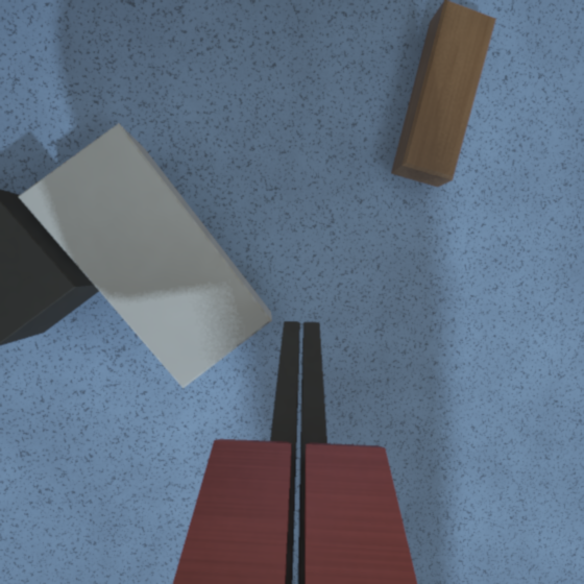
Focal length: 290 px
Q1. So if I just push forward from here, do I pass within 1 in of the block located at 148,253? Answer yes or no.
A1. no

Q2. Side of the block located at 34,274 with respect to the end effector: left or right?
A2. Easy: left.

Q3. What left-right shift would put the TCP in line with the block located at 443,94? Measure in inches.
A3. Maybe 2.2 in to the right.

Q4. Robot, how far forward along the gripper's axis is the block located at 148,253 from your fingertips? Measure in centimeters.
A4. About 1.0 cm along the axis.

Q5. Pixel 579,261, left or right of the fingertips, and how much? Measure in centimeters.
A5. 13.8 cm to the right, more or less.

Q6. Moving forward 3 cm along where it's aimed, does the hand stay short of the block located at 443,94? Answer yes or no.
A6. yes

